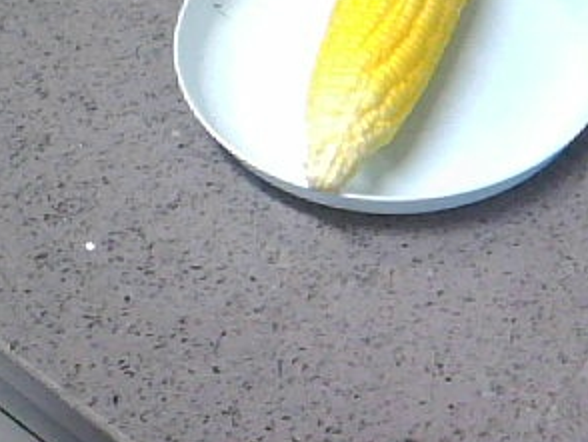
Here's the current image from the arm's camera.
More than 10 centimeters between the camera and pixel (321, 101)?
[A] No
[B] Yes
B
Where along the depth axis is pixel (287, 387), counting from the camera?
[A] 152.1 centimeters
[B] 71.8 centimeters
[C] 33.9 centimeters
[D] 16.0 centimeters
C
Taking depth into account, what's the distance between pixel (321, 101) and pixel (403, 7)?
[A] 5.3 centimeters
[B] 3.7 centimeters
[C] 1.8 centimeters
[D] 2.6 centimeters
A
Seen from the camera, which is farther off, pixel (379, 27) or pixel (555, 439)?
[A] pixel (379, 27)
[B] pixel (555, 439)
A
